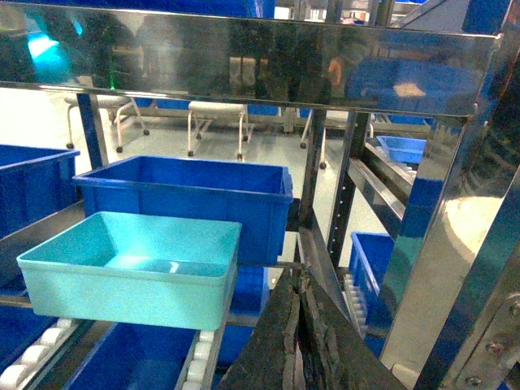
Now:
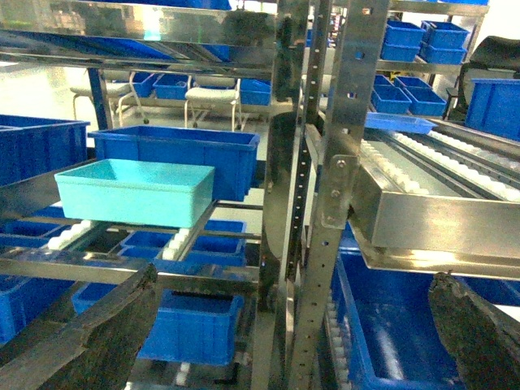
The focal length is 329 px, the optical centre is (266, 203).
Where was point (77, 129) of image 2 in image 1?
[64, 163]
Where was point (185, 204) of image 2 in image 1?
[208, 299]
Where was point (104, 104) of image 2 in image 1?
[96, 129]
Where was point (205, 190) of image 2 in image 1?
[232, 264]
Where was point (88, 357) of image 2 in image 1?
on the gripper
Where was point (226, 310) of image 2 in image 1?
out of view
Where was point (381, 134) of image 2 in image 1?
hidden
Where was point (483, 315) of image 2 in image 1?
on the gripper
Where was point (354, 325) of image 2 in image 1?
out of view
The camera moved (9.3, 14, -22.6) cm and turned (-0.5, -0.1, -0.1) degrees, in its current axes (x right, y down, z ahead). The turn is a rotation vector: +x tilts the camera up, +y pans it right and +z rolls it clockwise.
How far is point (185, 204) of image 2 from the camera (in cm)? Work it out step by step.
In image 1: (208, 299)
Lens distortion: small
Without the rotation = (208, 299) rotated by (0.5, 0.1, 0.1) degrees = (209, 296)
Shift in y = 296 - 204 = 92 px
Pixels from centre = 296 - 203 = 93 px
Depth = (focal length * move down - pixels from centre * move ahead) / shift = (329 * 14 - 93 * (-22.6)) / 92 = (4606 - (-2101.8)) / 92 = 6707.8 / 92 = 72.9 cm
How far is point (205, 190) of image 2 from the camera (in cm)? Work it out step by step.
In image 1: (232, 264)
Lens distortion: small
Without the rotation = (232, 264) rotated by (0.5, 0.1, 0.1) degrees = (233, 261)
Shift in y = 261 - 190 = 71 px
Pixels from centre = 261 - 203 = 58 px
Depth = (focal length * move down - pixels from centre * move ahead) / shift = (329 * 14 - 58 * (-22.6)) / 71 = (4606 - (-1310.8)) / 71 = 5916.8 / 71 = 83.3 cm
